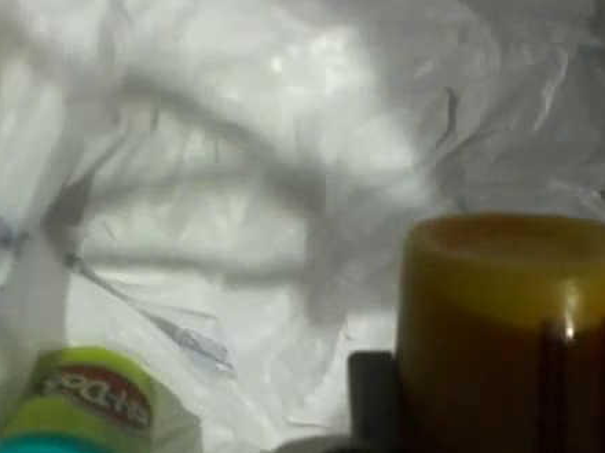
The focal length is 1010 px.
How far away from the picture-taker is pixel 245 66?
25.2 centimetres

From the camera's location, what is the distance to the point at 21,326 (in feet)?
0.872

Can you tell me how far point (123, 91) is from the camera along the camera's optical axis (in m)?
0.246

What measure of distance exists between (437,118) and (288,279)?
6.0cm

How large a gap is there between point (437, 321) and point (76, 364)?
0.542ft

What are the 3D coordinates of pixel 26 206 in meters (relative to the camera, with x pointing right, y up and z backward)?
(-0.062, 0.004, -0.230)

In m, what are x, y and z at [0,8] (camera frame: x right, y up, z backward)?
(-0.064, 0.046, -0.218)

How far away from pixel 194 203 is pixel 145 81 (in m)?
0.038

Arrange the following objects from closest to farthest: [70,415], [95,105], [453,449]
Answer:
[453,449]
[95,105]
[70,415]

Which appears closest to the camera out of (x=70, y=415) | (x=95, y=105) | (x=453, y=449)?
(x=453, y=449)

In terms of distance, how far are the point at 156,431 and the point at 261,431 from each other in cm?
3.2

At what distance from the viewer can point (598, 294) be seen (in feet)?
0.456

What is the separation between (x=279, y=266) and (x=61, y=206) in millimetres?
60

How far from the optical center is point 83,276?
28.1 centimetres

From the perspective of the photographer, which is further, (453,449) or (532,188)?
(532,188)

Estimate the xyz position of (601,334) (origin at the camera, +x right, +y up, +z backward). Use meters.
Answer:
(0.042, -0.015, -0.139)

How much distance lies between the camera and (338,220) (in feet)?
0.885

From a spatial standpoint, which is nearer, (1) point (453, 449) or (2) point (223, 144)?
(1) point (453, 449)

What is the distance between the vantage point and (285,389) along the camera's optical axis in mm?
292

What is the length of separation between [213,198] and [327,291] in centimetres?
4.1

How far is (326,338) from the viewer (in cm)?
28.5

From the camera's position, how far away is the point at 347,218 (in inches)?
10.60
